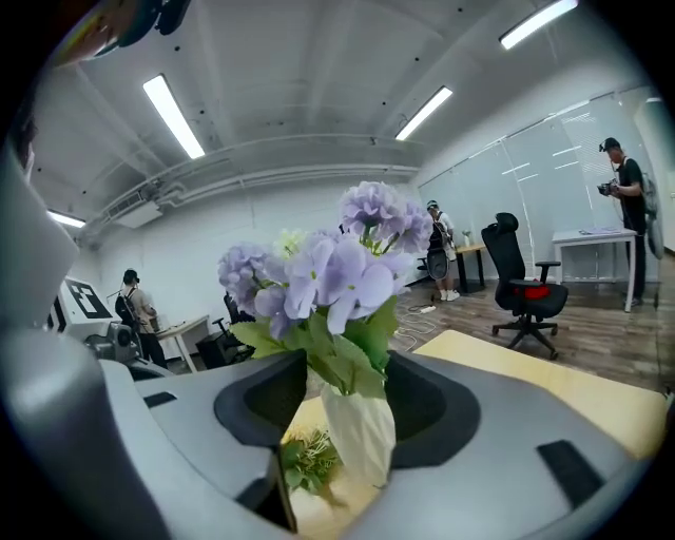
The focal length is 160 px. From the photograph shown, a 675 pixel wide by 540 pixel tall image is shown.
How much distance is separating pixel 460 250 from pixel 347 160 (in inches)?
116.20

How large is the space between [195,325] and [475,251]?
17.468 ft

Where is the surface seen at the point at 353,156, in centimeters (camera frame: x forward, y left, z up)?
(318.5, -32.4, 258.1)

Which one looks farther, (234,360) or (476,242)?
(476,242)

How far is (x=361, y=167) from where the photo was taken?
116.44 inches

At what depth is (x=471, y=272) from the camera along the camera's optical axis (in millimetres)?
2805

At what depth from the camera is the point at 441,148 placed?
2761mm

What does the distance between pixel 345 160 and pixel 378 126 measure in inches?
45.85

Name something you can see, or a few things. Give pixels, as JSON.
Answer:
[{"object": "vase", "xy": [359, 437]}]

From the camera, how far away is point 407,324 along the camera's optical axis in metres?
2.046

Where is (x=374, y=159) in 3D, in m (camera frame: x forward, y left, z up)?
(3.344, -0.849, 2.644)

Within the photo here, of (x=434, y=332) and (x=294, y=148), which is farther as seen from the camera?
(x=294, y=148)

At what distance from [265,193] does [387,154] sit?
10.152 feet

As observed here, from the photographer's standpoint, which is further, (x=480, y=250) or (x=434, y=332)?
(x=480, y=250)

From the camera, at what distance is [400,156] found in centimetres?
354.4

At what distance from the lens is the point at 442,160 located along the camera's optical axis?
2.876 metres

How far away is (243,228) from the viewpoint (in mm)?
2742

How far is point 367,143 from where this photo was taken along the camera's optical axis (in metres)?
3.094
